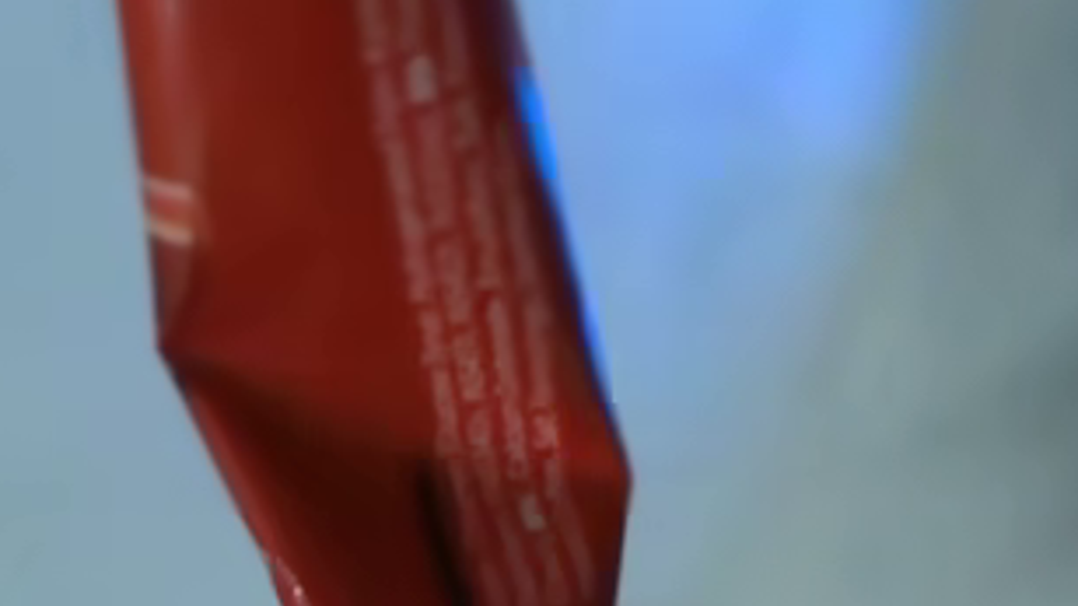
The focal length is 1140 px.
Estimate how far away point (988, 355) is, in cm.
23.3
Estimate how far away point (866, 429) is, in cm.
23.7
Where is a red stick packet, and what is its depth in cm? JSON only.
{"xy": [372, 327], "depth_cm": 6.0}
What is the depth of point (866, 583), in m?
0.26
